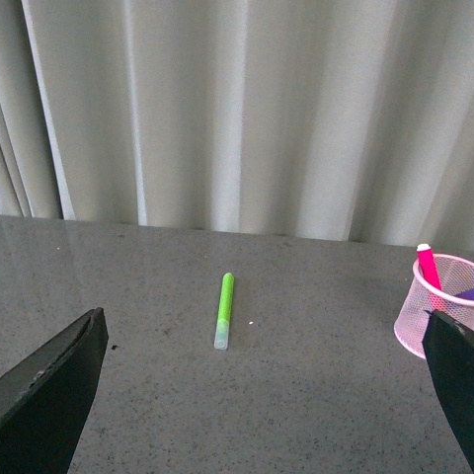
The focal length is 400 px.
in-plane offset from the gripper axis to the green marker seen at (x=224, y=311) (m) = 0.010 left, 0.253 down
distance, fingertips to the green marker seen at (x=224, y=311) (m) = 0.400
